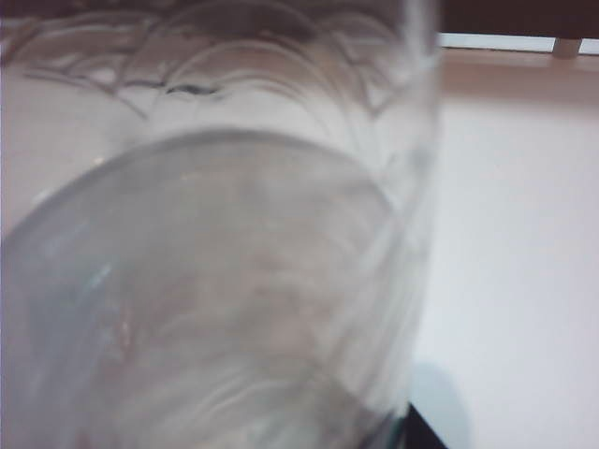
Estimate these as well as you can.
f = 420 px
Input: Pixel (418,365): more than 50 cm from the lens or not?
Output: No.
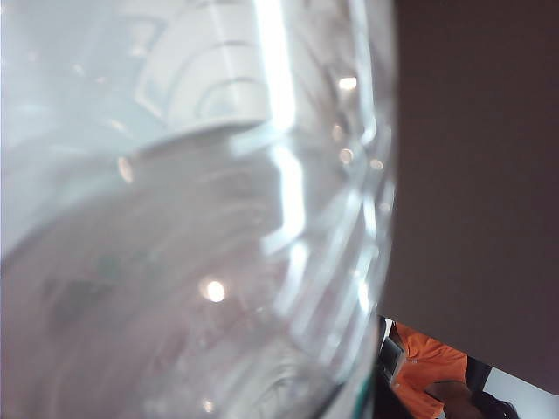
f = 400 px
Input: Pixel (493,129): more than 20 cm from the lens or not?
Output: Yes.
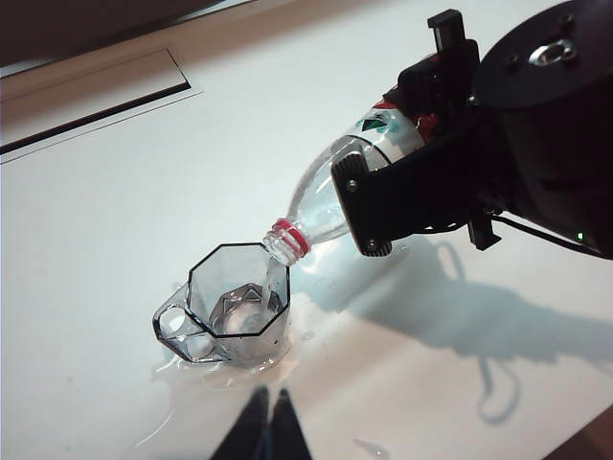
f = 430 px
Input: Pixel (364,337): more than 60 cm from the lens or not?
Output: No.
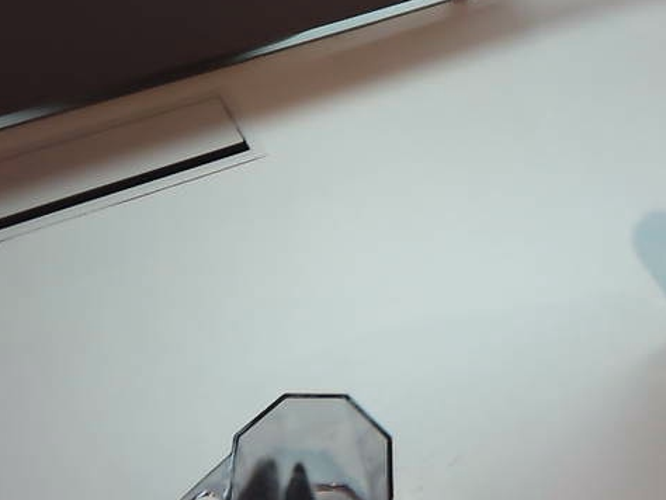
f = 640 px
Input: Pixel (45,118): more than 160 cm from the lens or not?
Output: No.
